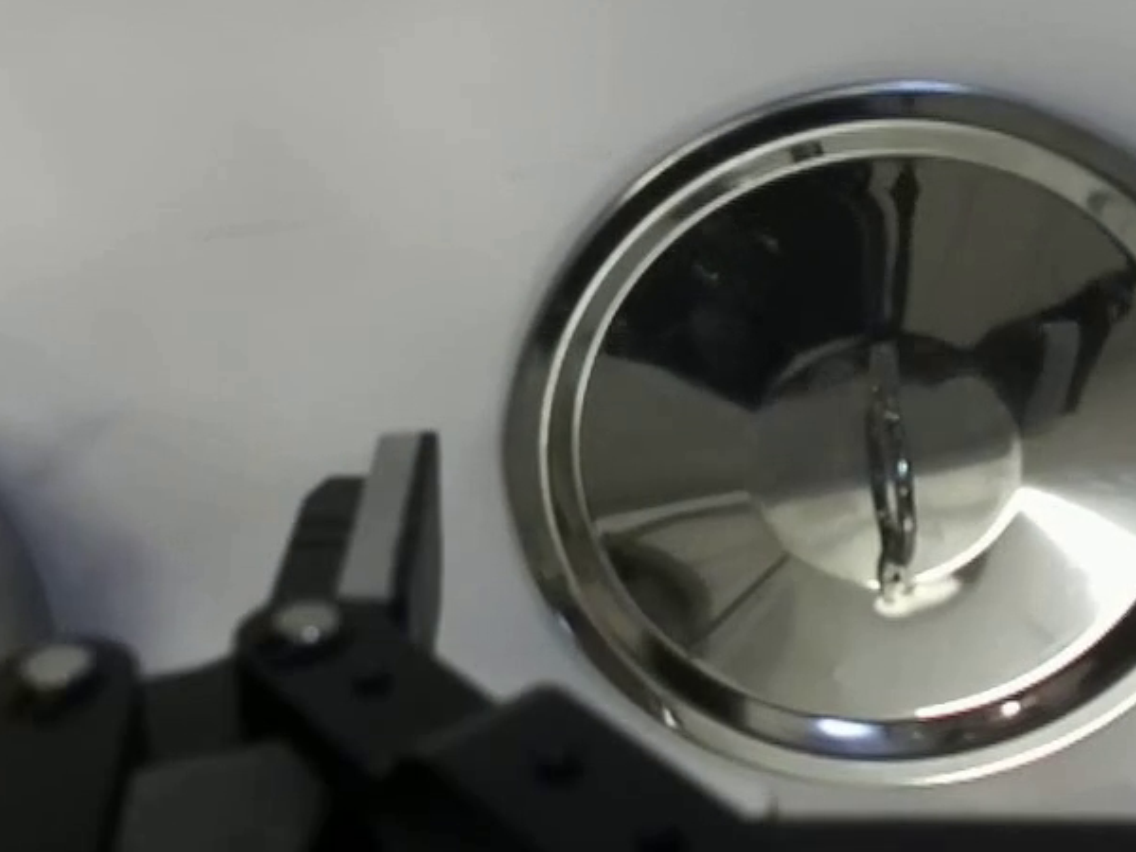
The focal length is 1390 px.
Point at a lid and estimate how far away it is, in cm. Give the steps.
Pixel: (900, 356)
Opposite edges: (768, 766), (1000, 99)
Span in pixels = sqrt((1000 - 768)^2 + (766 - 99)^2) = 706 px
Actual span: about 9.9 cm
Distance = focal length * actual span / span in pixels = 1390 * 9.9 / 706 = 19.5 cm
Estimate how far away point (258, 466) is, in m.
0.20
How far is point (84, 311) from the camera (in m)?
0.20
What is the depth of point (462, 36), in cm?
17.9
